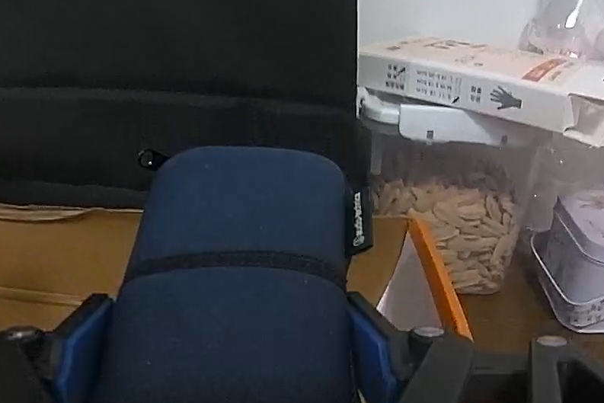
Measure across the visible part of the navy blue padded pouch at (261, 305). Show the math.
Real size ≈ 5.2 cm
Edges: (116, 305), (346, 305)
Apparent size = 346 - 116 = 230 px
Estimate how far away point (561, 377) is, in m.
0.076
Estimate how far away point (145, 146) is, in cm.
32.6
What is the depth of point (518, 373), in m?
0.080
